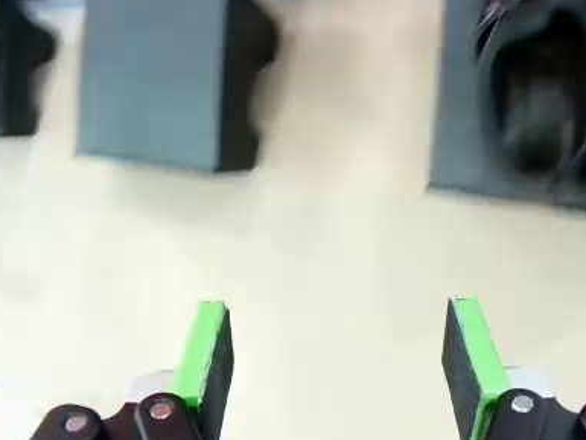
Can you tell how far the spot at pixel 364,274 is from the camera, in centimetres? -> It's roughly 47.4cm from the lens.
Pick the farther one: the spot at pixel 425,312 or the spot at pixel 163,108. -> Probably the spot at pixel 163,108.
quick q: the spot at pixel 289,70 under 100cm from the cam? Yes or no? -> Yes.
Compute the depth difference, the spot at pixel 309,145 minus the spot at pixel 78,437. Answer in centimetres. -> 42.2cm.
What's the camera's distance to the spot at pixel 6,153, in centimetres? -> Close to 77.7cm.
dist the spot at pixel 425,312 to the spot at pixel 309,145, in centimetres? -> Around 18.9cm.
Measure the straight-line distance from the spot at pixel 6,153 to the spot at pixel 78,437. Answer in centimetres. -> It's about 80.5cm.
